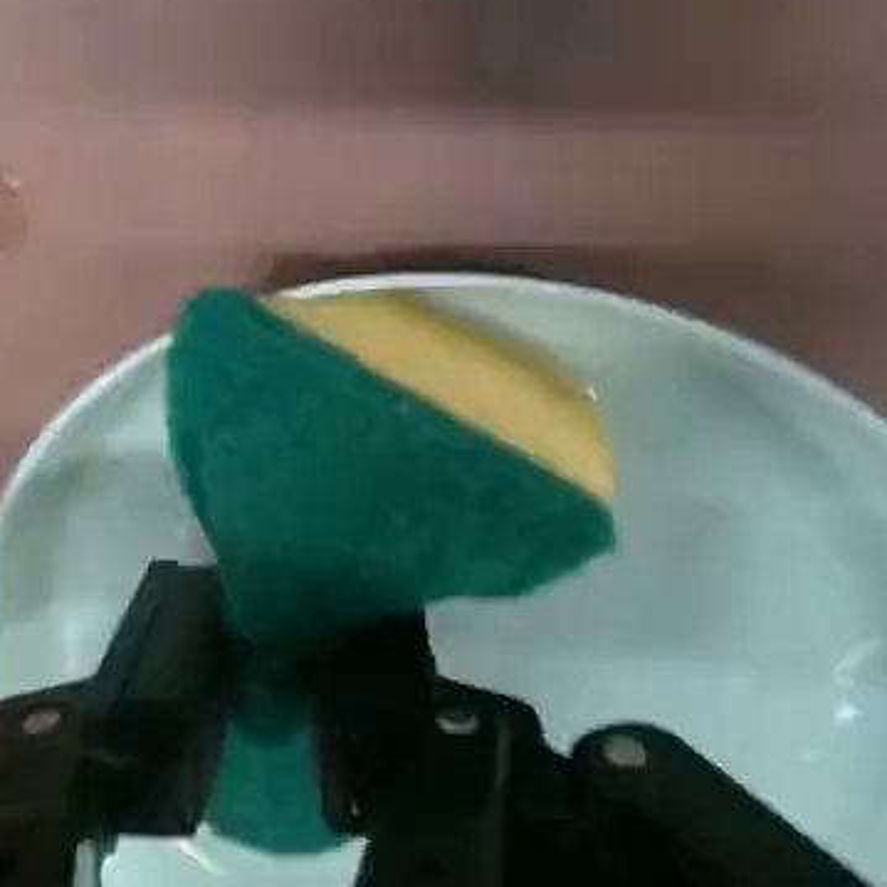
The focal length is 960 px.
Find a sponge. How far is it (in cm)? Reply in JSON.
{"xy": [361, 475], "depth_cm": 12.6}
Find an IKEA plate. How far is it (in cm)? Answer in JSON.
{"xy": [833, 574], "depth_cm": 15.0}
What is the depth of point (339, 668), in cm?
11.5
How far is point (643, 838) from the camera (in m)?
0.088
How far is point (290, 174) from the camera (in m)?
0.149
